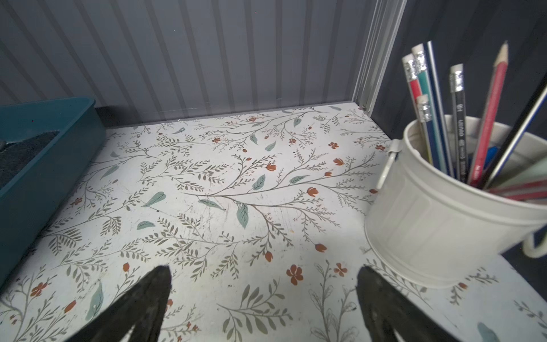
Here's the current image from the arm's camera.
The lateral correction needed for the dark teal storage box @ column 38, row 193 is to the left.
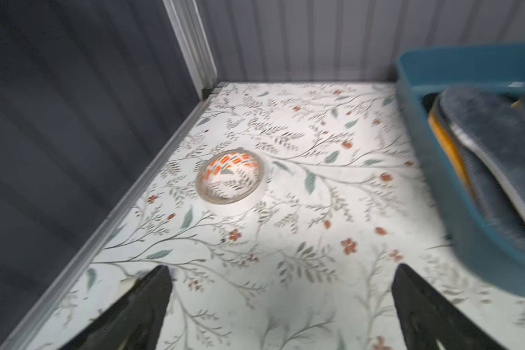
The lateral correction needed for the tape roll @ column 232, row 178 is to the left.
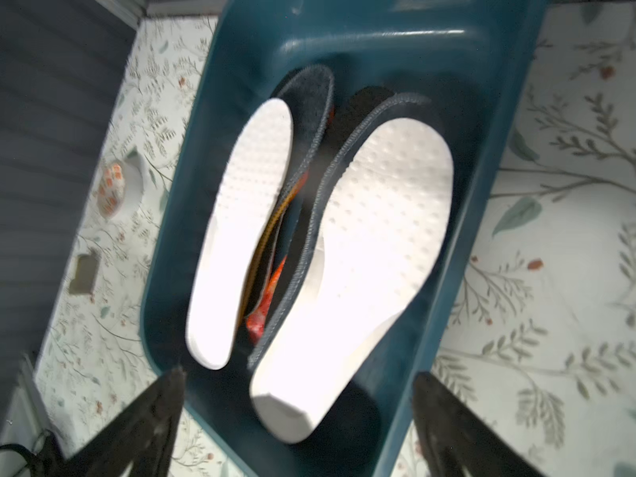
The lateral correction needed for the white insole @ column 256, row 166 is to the left.
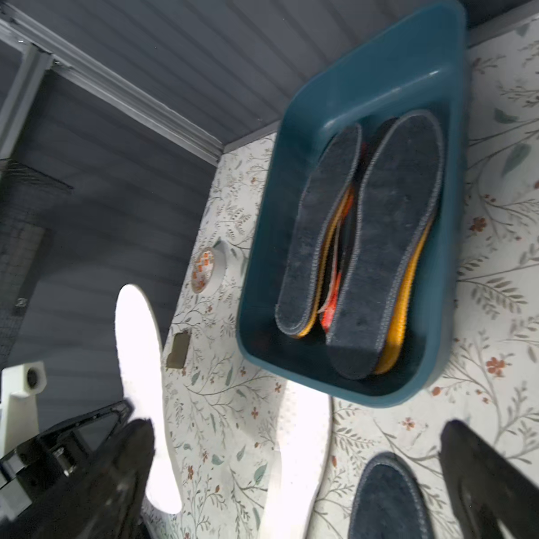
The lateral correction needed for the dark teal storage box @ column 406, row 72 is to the right.
